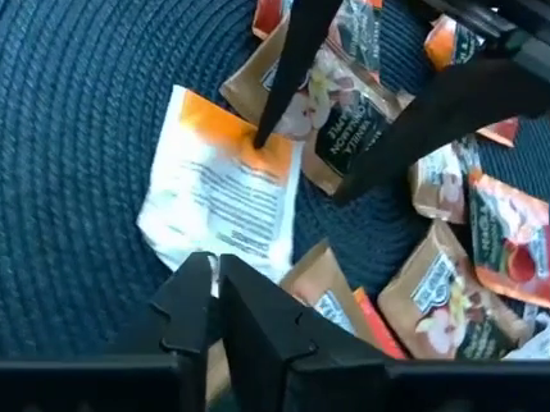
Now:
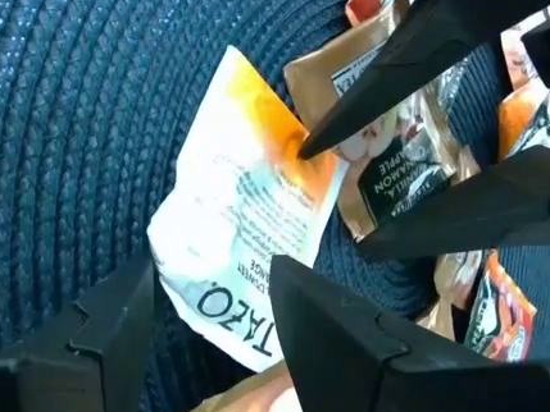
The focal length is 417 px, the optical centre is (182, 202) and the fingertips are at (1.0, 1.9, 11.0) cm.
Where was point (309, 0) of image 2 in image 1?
[222, 35]
